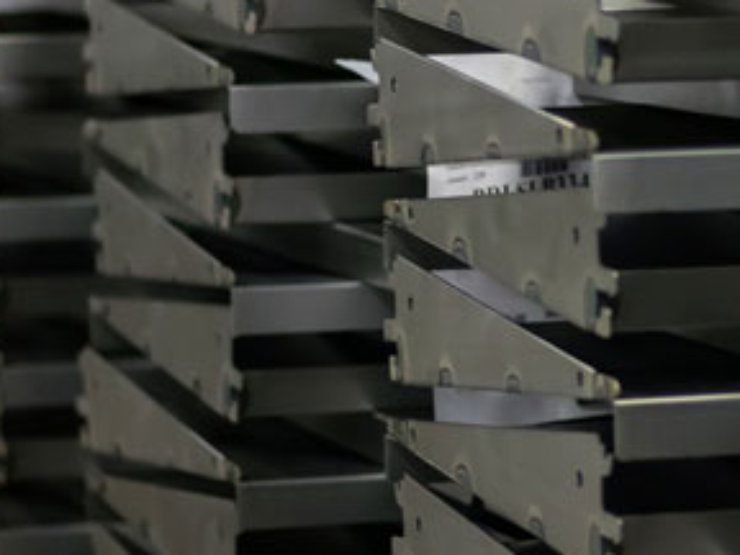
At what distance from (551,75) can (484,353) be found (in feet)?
0.94

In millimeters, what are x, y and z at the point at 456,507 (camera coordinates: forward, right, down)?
(2969, 86, 230)

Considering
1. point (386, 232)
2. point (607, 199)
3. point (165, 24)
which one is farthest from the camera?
point (165, 24)

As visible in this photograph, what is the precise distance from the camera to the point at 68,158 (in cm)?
459

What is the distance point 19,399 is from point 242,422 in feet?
3.15

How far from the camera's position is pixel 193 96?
4.07 m

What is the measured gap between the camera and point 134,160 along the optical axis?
3839 mm

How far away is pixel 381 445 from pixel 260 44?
0.50 meters

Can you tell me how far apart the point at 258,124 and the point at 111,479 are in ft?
2.41

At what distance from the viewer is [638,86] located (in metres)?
2.60

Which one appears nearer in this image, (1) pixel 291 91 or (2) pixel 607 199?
(2) pixel 607 199

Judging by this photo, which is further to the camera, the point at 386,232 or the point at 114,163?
the point at 114,163

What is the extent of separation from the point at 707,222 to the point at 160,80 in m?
1.27

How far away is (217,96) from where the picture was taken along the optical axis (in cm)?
357

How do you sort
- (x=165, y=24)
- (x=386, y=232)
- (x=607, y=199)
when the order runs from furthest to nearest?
(x=165, y=24)
(x=386, y=232)
(x=607, y=199)

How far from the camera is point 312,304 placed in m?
3.46

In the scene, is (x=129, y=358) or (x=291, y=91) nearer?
(x=291, y=91)

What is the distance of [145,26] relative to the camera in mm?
3796

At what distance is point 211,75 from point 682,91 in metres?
1.04

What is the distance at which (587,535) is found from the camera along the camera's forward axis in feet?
8.55

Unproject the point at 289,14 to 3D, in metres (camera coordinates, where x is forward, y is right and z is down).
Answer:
(3.39, -0.09, -0.30)

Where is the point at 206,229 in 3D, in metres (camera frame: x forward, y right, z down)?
(3.75, -0.20, -0.06)

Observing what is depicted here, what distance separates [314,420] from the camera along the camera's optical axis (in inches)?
140
